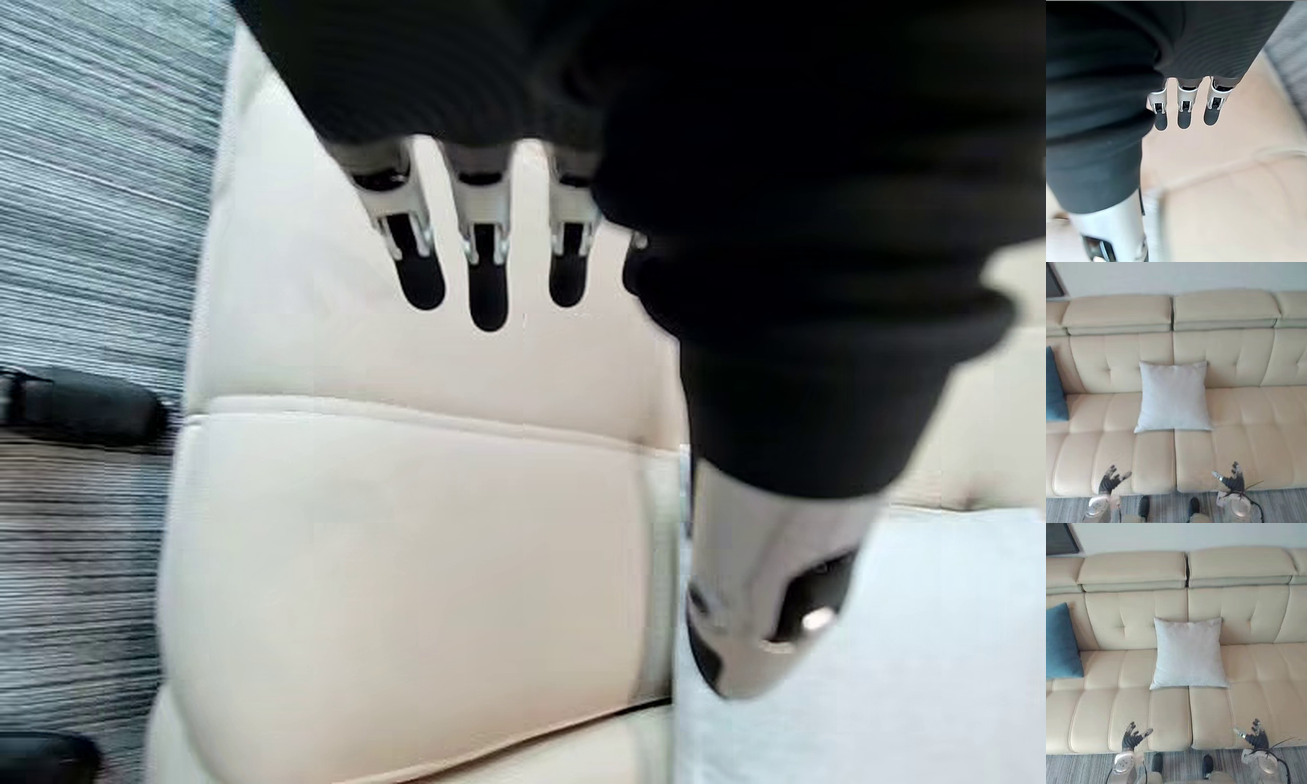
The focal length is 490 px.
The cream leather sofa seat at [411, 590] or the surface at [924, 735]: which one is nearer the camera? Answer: That's the cream leather sofa seat at [411, 590].
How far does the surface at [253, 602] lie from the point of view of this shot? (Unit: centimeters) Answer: Looks like 22.1 cm.
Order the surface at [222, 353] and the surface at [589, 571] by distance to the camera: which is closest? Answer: That would be the surface at [222, 353].
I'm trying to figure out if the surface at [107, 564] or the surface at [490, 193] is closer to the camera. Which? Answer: That's the surface at [490, 193].
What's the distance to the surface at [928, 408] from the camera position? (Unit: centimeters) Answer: 6.0 cm from the camera.
